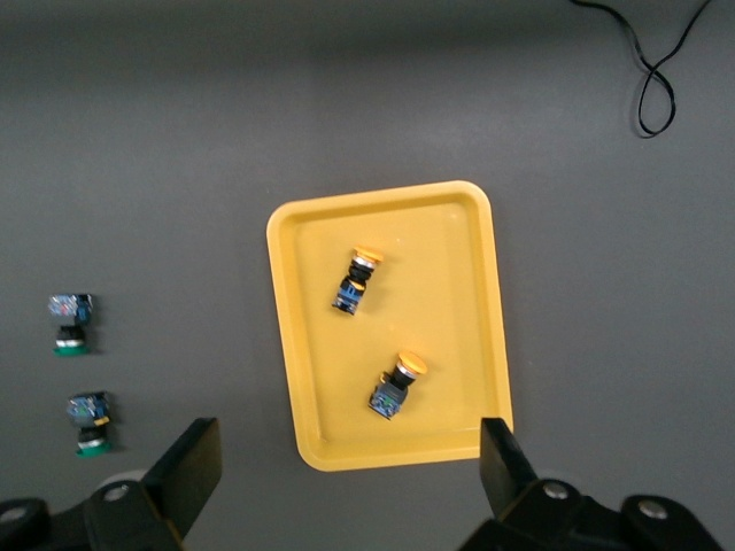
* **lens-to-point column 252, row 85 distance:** 54.5 centimeters
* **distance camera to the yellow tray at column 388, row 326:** 55.8 centimeters
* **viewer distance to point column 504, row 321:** 54.9 centimeters
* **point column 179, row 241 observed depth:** 56.7 centimeters
